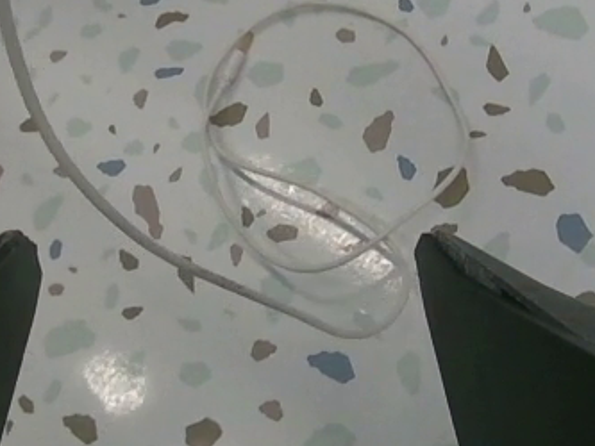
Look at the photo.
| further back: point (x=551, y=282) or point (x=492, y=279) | point (x=551, y=282) |
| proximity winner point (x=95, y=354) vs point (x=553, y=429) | point (x=553, y=429) |
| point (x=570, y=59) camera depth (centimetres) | 31 |
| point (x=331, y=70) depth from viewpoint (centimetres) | 33 |
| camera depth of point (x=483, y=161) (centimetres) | 30 |
